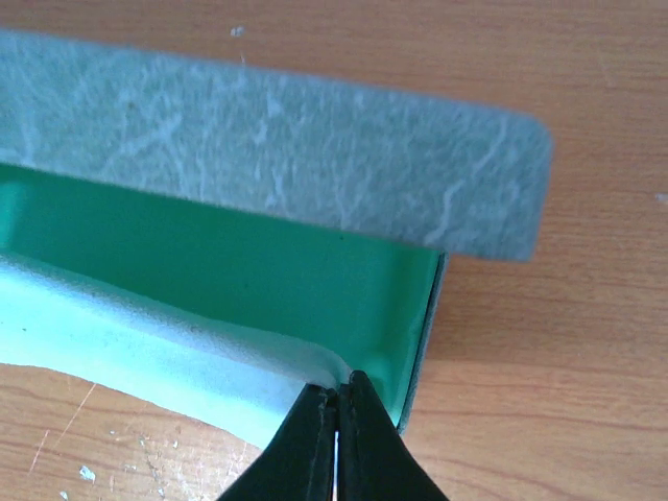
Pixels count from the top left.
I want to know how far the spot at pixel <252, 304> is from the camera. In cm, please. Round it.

13 cm, roughly.

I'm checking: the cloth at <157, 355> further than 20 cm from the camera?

nope

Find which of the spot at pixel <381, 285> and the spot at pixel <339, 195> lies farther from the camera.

My answer is the spot at pixel <381, 285>.

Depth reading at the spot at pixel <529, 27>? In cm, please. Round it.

Looks like 12 cm.

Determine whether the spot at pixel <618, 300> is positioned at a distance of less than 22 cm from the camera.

yep

